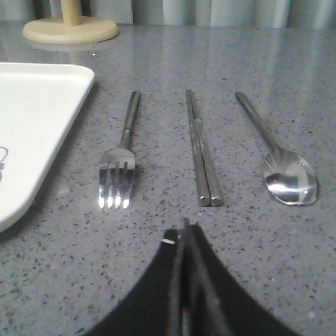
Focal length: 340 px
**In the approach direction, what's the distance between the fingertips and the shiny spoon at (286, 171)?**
about 13.6 centimeters

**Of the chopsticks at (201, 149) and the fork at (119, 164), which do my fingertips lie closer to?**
the fork

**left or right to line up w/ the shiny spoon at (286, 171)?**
right

